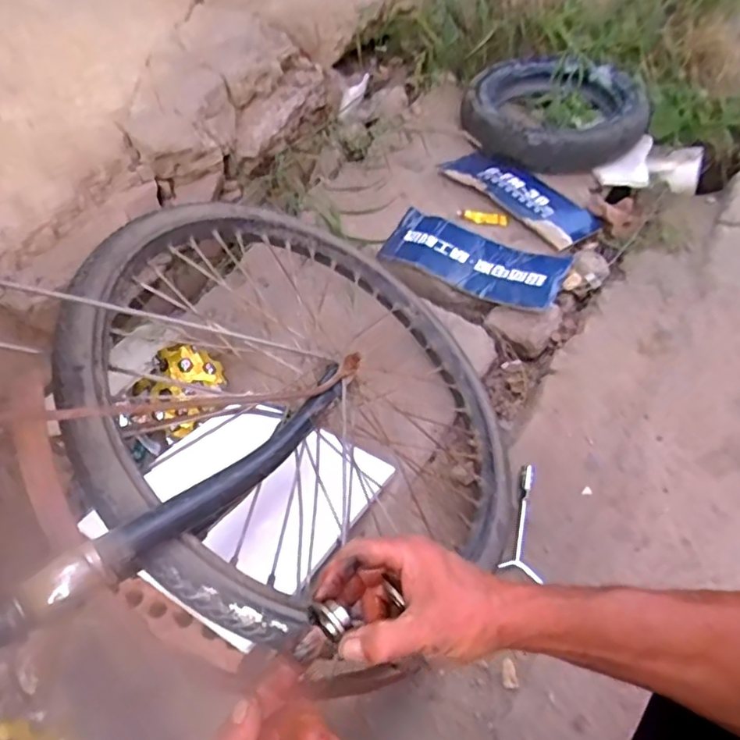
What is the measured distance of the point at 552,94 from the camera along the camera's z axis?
1.288 metres

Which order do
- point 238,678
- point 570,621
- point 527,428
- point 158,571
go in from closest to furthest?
point 570,621, point 158,571, point 238,678, point 527,428

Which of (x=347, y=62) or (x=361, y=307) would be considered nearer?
(x=361, y=307)

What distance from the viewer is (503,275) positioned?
1.025 m

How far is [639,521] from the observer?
78.7cm

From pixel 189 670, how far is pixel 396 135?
1065mm

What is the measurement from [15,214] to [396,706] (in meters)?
0.881

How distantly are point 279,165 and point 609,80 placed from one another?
72.7 cm

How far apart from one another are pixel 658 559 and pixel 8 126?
4.000 feet

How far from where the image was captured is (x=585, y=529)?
78.6 centimetres

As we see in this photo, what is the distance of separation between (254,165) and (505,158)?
0.499 meters

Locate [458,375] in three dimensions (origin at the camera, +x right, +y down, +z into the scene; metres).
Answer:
(0.130, 0.007, 0.878)

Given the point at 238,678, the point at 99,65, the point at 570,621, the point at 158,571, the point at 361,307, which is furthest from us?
the point at 99,65

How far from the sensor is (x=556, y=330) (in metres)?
0.991

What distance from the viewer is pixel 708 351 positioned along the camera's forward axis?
94.5 cm

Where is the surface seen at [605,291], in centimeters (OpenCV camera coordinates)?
(40.4, -13.5, 102.4)

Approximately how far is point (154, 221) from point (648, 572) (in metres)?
0.740

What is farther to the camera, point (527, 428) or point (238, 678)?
point (527, 428)

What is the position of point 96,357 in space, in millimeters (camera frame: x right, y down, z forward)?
(-250, -12, 545)

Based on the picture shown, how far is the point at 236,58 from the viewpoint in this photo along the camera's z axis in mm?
1134

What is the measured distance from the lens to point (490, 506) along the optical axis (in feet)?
2.543

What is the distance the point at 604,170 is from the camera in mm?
1212

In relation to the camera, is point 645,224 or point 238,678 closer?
point 238,678
